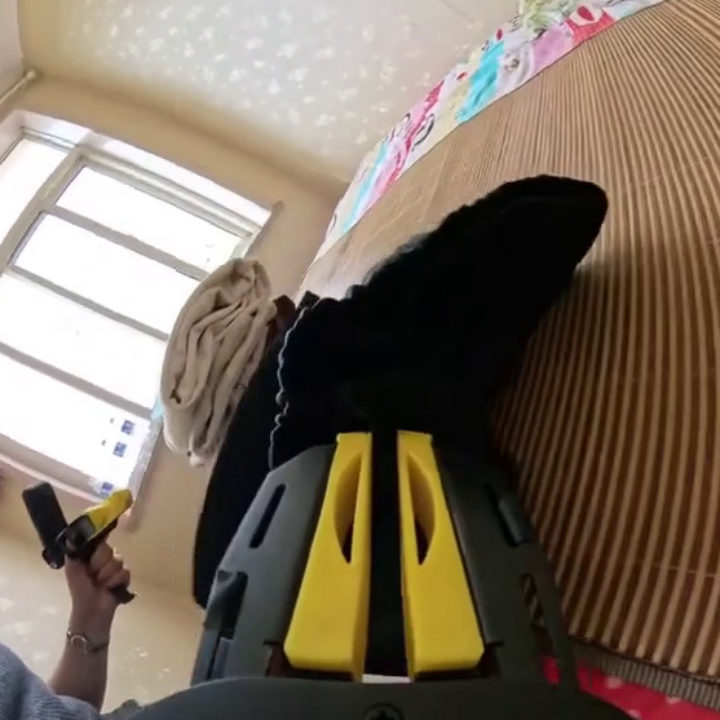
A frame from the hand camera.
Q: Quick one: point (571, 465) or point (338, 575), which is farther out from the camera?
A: Point (571, 465) is deeper.
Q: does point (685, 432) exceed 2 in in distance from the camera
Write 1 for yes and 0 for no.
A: 1
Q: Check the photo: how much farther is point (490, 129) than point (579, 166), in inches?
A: It's 8.8 in farther away.
